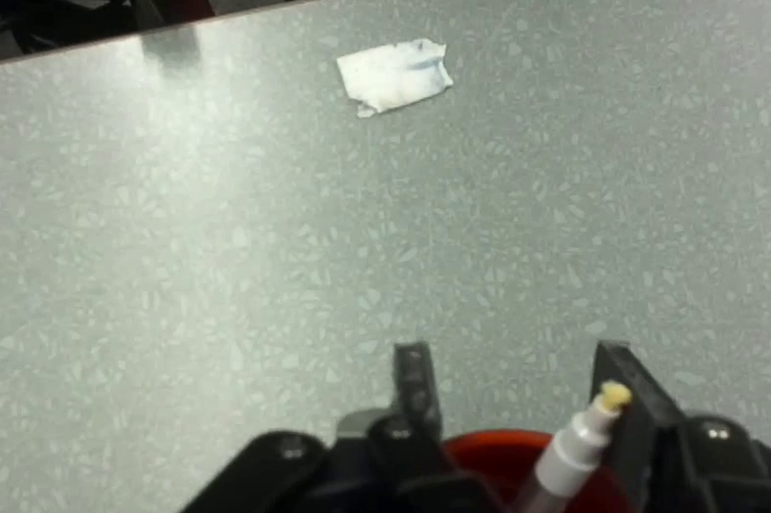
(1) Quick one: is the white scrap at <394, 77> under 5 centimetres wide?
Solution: yes
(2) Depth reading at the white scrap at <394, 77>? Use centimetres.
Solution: 27.0 centimetres
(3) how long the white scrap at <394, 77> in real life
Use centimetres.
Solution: 3.9 centimetres
